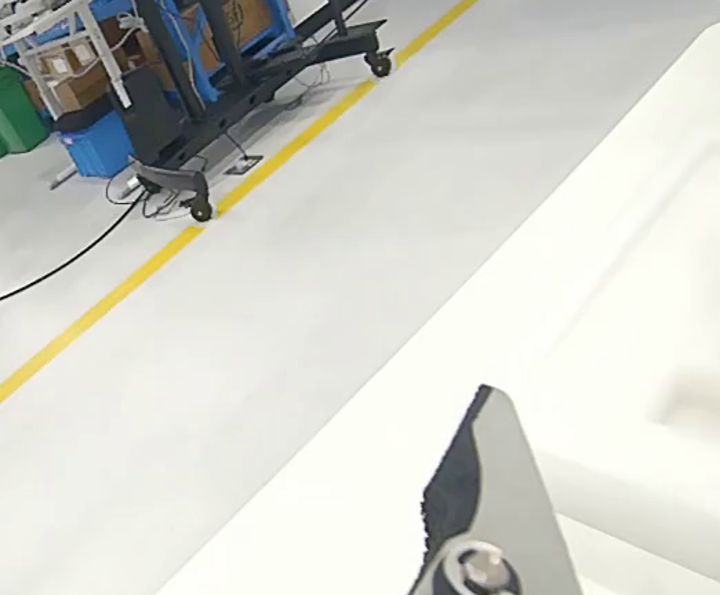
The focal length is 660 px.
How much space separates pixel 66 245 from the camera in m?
2.497

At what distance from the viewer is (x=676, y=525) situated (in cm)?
35.2

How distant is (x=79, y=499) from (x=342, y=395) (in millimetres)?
611

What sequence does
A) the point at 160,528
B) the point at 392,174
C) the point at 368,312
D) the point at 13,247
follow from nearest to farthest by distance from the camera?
the point at 160,528, the point at 368,312, the point at 392,174, the point at 13,247

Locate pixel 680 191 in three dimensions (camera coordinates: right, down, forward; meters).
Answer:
(0.202, -0.067, 0.520)

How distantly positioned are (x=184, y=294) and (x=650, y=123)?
143.8 centimetres

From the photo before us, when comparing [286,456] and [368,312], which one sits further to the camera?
[368,312]

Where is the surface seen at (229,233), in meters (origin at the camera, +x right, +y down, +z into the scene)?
(-0.397, -0.206, 2.113)

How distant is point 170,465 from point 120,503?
13.2 cm

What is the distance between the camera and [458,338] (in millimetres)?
498

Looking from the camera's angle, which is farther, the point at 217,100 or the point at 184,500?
the point at 217,100

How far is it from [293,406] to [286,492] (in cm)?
99.5

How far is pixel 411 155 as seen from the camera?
213.5 cm

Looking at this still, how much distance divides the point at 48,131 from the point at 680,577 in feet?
14.918

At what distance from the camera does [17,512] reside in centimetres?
133.5

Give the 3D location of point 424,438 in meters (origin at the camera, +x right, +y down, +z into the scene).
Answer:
(0.039, 0.086, 0.432)

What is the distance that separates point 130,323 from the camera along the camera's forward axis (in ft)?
6.085

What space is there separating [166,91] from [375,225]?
1.231 meters

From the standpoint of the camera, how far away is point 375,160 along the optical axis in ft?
7.159

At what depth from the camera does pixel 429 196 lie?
6.332 feet

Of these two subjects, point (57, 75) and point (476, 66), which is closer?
point (476, 66)

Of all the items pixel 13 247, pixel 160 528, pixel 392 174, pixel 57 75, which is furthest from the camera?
pixel 57 75

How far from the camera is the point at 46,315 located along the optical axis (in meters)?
2.064
